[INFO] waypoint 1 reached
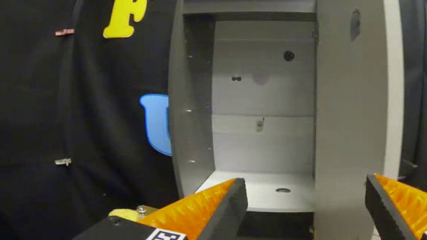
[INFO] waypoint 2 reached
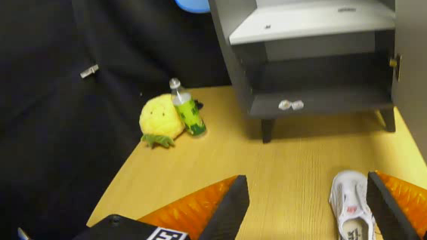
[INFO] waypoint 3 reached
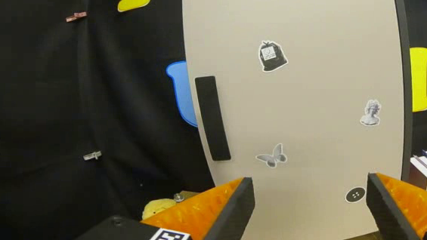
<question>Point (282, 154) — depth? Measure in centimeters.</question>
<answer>34</answer>
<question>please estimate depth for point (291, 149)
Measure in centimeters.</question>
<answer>34</answer>
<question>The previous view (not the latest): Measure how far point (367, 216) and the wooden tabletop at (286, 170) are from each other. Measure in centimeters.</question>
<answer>24</answer>
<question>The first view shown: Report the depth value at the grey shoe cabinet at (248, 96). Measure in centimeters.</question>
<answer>82</answer>
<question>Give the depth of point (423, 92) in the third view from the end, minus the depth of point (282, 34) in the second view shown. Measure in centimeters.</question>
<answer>48</answer>
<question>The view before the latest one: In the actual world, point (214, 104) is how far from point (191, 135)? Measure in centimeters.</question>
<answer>20</answer>
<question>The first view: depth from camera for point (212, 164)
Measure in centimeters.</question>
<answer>85</answer>
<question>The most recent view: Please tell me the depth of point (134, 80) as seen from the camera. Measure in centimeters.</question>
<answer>93</answer>
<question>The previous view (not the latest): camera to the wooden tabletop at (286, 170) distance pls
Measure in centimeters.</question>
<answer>54</answer>
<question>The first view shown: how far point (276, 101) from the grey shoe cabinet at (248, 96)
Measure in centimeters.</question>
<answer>9</answer>
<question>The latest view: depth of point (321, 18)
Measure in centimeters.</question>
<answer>28</answer>
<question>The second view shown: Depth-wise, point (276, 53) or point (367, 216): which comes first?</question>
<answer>point (367, 216)</answer>
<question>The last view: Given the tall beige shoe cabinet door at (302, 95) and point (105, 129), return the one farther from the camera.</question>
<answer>point (105, 129)</answer>
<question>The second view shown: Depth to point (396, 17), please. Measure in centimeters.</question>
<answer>30</answer>
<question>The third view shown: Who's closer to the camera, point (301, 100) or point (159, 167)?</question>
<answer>point (301, 100)</answer>
